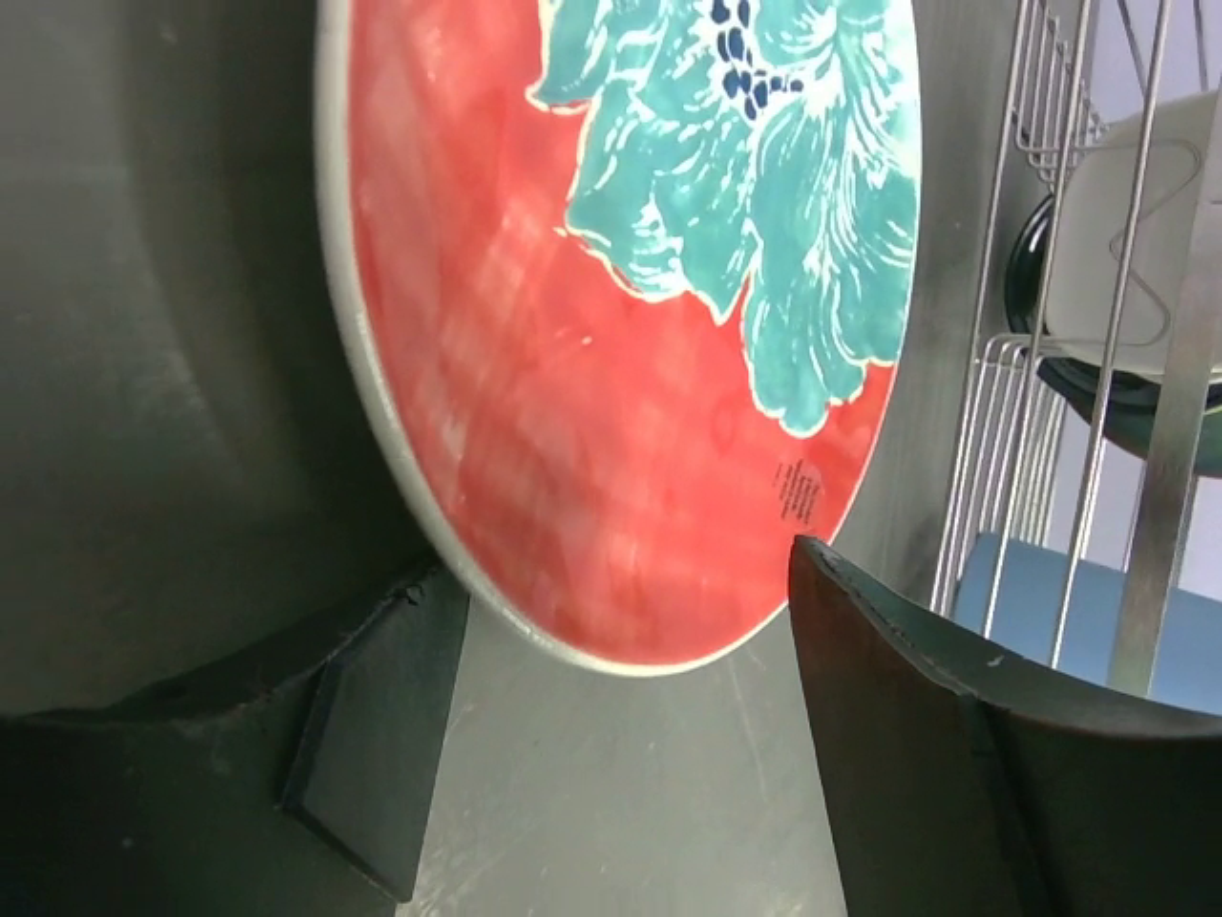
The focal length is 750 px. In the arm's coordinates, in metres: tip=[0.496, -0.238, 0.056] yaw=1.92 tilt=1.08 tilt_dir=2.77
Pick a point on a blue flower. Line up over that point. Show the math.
Blue flower: at (749, 157)
Going straight down, the gripper lands at: (584, 546)
Offset right in the picture ≈ 0.072 m
Offset up in the picture ≈ 0.092 m
Picture right, in the arm's axes = (cos(yaw), sin(yaw)) = (cos(1.92), sin(1.92)) = (-0.342, 0.940)
Picture up, in the arm's axes = (-sin(yaw), cos(yaw)) = (-0.940, -0.342)
Move = offset right * picture right + offset up * picture up = 0.072 * (-0.342, 0.940) + 0.092 * (-0.940, -0.342) = (-0.111, 0.036) m
Goal = tip + move = (0.496, -0.238) + (-0.111, 0.036) = (0.385, -0.202) m
Distance to move = sqrt((-0.111)^2 + 0.036^2) = 0.117 m
Lined up before moving (within 0.02 m)? 0.117 >= 0.02, so no
